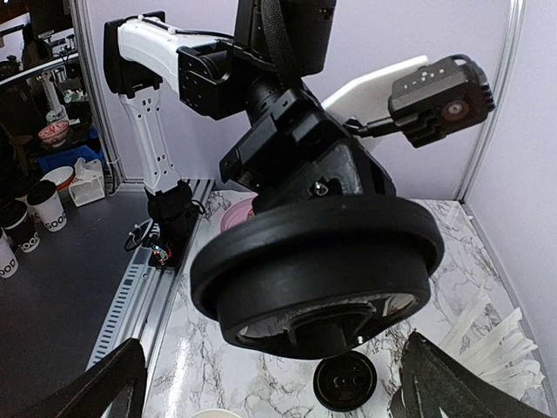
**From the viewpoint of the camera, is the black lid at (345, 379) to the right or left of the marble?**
Right

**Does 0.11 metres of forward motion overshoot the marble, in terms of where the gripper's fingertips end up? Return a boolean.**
False

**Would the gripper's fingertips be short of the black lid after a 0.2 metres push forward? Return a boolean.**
False

